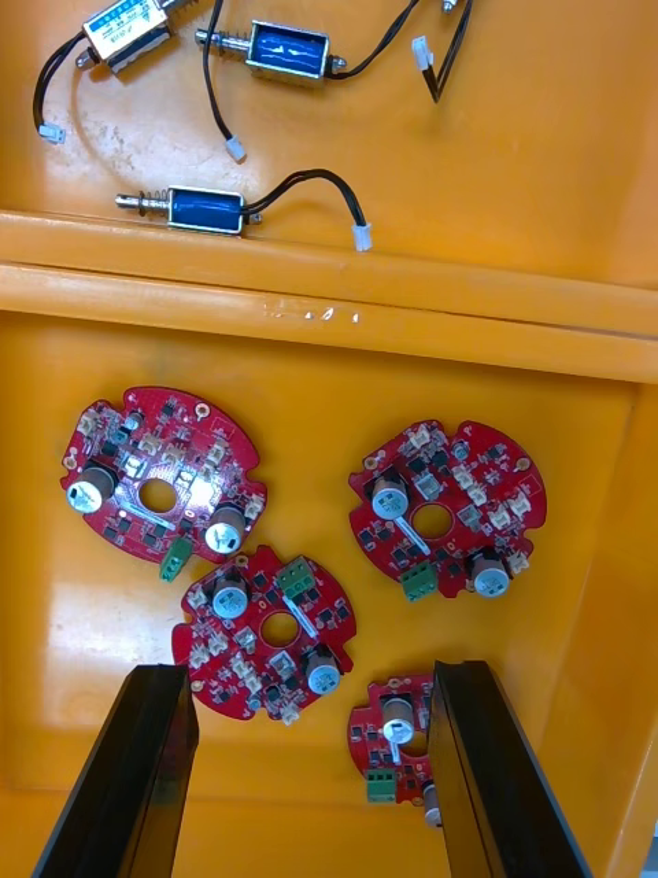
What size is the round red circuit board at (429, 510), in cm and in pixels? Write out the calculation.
Real span ≈ 9.0 cm
Opposite edges: (356, 535), (539, 474)
Apparent span = √((539 - 356)² + (535 - 474)²) = 193 px
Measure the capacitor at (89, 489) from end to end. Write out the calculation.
Real span ≈ 2.1 cm
Opposite edges: (72, 507), (108, 472)
Apparent span = √((108 - 72)² + (507 - 472)²) = 50 px
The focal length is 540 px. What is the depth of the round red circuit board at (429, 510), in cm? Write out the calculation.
Depth = focal length × real span / apparent span = 540 × 9.0 / 193 = 25.2 cm
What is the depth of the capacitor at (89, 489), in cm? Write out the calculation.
Depth = focal length × real span / apparent span = 540 × 2.1 / 50 = 22.7 cm
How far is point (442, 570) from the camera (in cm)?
26.6
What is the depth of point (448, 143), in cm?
22.4
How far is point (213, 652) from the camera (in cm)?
26.3
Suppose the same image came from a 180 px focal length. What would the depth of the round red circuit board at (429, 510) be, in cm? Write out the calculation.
Depth = focal length × real span / apparent span = 180 × 9.0 / 193 = 8.4 cm
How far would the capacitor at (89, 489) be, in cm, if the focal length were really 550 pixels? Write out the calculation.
Depth = focal length × real span / apparent span = 550 × 2.1 / 50 = 23.1 cm
